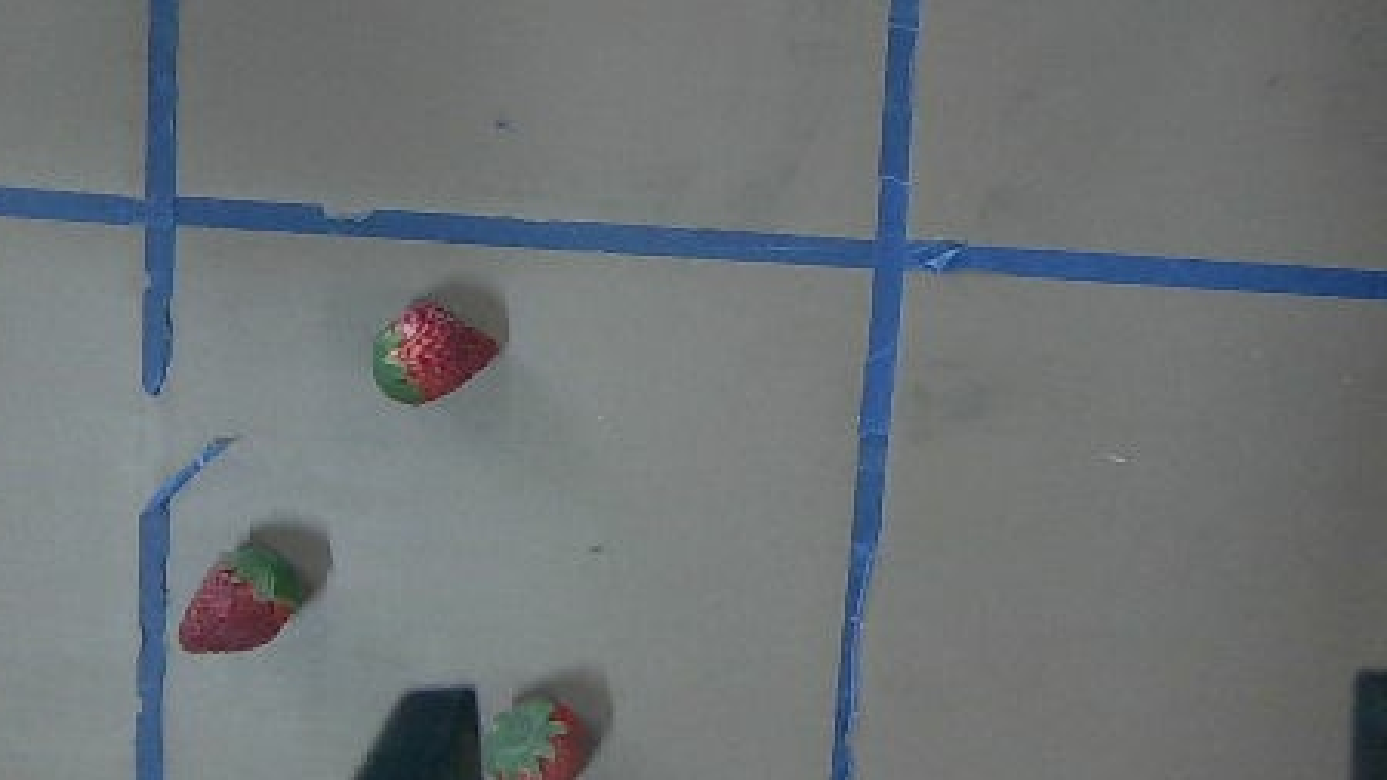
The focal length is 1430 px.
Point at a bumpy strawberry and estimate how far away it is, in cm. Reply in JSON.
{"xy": [429, 349], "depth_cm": 45.6}
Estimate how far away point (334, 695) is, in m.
0.499
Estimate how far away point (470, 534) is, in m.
0.492
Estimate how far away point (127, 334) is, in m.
0.482
